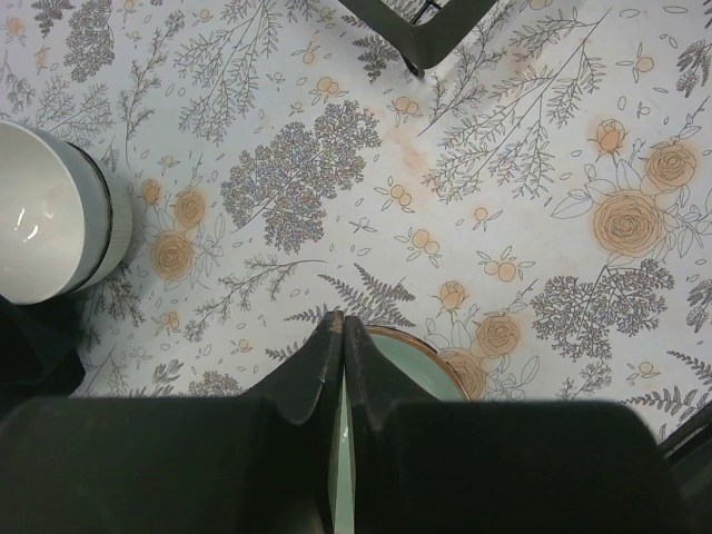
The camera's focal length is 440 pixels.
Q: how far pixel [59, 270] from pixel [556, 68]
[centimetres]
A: 36.5 centimetres
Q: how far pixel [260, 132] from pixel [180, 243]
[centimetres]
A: 10.8 centimetres
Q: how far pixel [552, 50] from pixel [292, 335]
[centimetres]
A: 26.2 centimetres
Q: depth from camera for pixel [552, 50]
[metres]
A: 0.278 metres
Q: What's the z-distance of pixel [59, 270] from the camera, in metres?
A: 0.307 metres
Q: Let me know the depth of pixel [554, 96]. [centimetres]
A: 27.9 centimetres
